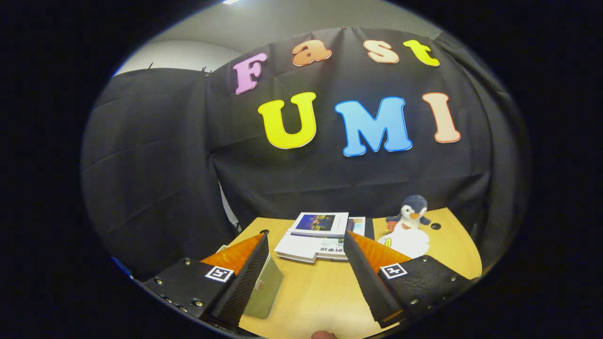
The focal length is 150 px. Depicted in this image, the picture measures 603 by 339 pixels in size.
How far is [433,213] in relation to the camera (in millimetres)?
576

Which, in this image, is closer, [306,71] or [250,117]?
[306,71]

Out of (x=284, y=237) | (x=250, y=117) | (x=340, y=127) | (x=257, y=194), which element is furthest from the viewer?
(x=257, y=194)

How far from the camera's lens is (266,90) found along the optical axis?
2.452ft

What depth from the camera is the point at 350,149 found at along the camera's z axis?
719 millimetres

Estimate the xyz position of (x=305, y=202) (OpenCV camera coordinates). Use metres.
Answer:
(-0.002, 0.178, 0.888)

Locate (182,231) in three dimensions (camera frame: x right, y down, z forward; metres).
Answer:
(-0.752, 0.395, 0.654)

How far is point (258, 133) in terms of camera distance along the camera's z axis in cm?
84.1

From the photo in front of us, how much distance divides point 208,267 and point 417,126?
0.843m

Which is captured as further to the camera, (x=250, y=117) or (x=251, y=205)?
(x=251, y=205)

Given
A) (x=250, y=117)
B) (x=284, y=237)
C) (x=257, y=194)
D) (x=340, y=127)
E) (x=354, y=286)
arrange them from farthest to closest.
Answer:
(x=257, y=194) → (x=250, y=117) → (x=340, y=127) → (x=284, y=237) → (x=354, y=286)

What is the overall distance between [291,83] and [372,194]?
31.76 inches

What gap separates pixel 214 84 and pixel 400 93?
1.224 m

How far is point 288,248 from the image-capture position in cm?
52.8

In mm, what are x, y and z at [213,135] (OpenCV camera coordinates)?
(-664, -330, 932)

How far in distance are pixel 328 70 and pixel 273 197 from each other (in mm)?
902

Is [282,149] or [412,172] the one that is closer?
[412,172]

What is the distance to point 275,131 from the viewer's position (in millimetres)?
807

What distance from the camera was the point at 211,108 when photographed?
0.880 m

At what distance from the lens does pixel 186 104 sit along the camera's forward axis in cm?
69.1

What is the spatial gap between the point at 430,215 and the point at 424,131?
1.594 ft

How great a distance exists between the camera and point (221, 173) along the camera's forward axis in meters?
0.999

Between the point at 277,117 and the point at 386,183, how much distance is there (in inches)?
27.36
